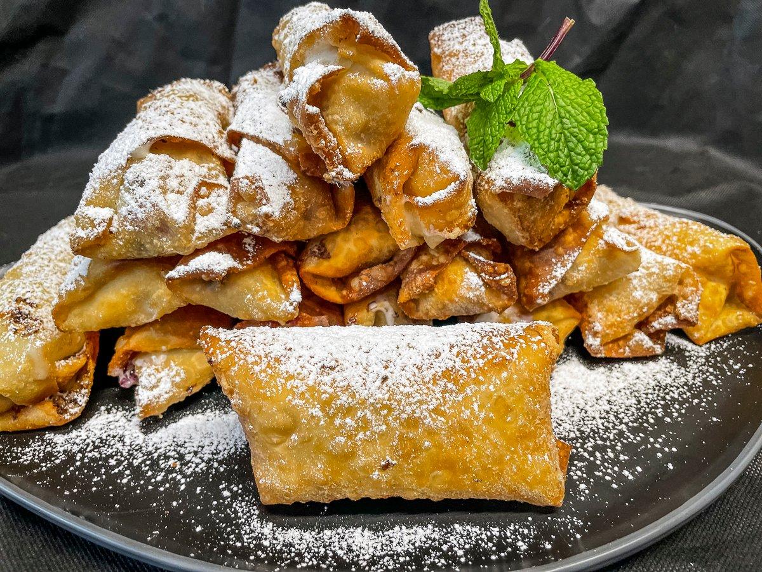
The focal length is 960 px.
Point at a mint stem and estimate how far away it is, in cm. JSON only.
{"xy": [551, 46], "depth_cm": 29.0}
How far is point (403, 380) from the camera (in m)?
0.244
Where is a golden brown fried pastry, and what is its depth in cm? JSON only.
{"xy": [396, 411], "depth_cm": 24.2}
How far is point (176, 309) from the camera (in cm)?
29.1
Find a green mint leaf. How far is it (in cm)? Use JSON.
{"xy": [563, 122], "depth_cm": 26.6}
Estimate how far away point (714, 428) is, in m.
0.273
